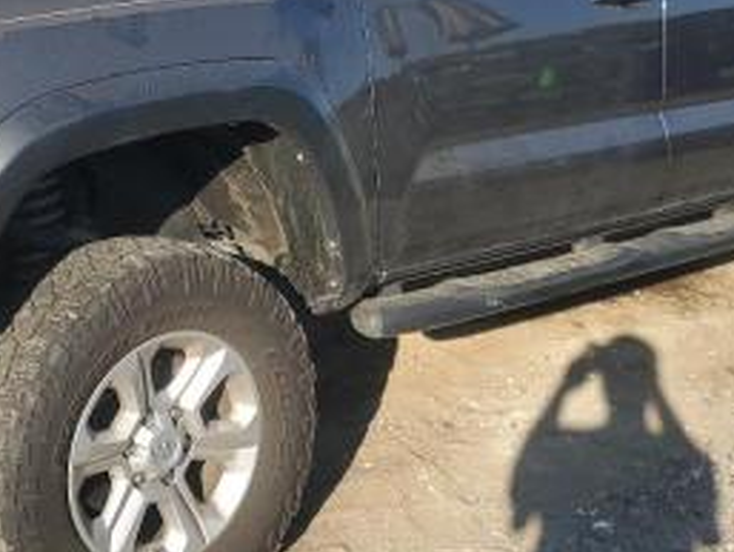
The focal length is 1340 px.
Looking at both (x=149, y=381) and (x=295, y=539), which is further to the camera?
(x=295, y=539)

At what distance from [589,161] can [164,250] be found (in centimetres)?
135

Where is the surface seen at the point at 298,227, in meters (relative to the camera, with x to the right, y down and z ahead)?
(-0.17, -0.12, 3.29)

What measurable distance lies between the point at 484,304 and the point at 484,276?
0.17 meters

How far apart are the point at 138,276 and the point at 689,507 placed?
1.68 metres

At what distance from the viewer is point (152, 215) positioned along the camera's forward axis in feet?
11.2

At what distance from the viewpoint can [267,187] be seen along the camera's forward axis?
3.28 m

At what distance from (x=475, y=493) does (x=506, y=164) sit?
924mm

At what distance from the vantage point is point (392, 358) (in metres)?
4.72

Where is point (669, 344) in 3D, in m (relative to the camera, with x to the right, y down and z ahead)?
(1.06, 0.23, 4.84)

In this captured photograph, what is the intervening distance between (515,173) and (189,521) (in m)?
1.25

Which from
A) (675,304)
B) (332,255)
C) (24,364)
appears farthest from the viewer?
(675,304)

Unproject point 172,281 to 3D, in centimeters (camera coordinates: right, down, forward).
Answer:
(-43, 1, 294)

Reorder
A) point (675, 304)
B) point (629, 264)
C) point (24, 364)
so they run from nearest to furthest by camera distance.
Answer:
point (24, 364)
point (629, 264)
point (675, 304)

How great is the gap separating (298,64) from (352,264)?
0.53 metres

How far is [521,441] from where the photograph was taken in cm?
409

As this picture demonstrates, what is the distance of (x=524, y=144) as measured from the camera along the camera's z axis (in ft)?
11.8

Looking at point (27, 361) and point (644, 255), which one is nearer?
point (27, 361)

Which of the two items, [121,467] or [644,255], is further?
[644,255]

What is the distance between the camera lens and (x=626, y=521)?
11.9ft

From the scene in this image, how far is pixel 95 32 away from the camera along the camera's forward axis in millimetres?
2829

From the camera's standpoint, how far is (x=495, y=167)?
353 centimetres

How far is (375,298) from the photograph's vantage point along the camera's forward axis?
3528 mm
